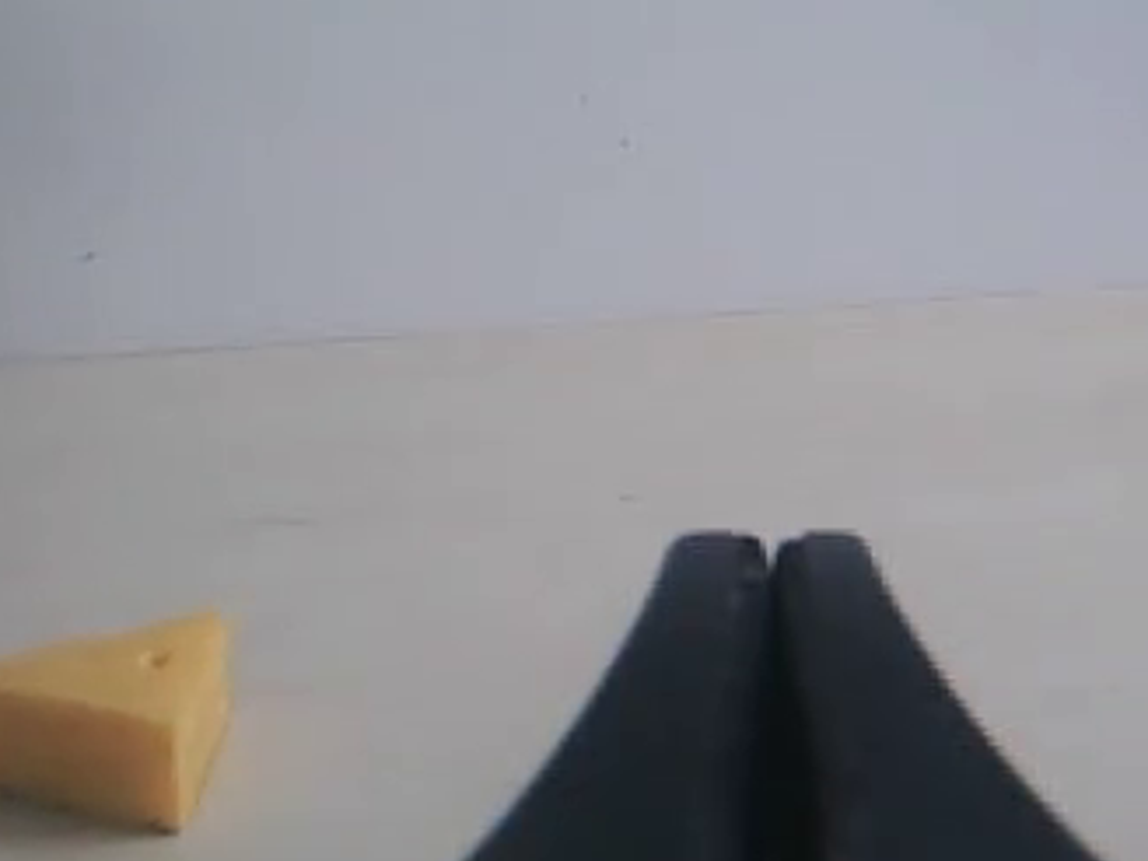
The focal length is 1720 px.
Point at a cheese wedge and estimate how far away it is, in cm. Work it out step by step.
Location: (103, 729)
Edges: (77, 642), (113, 820)
Size in pixels = sqrt((113 - 77)^2 + (820 - 642)^2) = 182 px
True size ≈ 4.5 cm
Distance = focal length * true size / size in pixels = 1720 * 4.5 / 182 = 42.5 cm
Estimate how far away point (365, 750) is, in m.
0.458
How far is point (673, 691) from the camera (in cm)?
9.3
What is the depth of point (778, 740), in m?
0.097
